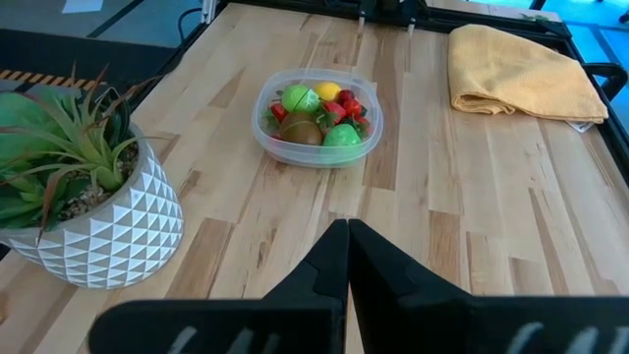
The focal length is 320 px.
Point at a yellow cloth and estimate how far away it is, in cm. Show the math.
Position in the image: (509, 75)
Opposite edges: (449, 66), (587, 78)
Span in the image = √((587 - 449)² + (78 - 66)²) = 139 px
True span ≈ 22.6 cm
Distance from the camera = focal length × true span / span in the image = 320 × 22.6 / 139 = 52.0 cm
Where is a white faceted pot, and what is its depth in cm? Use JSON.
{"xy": [108, 247], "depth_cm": 25.6}
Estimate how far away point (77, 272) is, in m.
0.267
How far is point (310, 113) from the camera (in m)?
0.419
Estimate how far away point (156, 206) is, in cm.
28.6
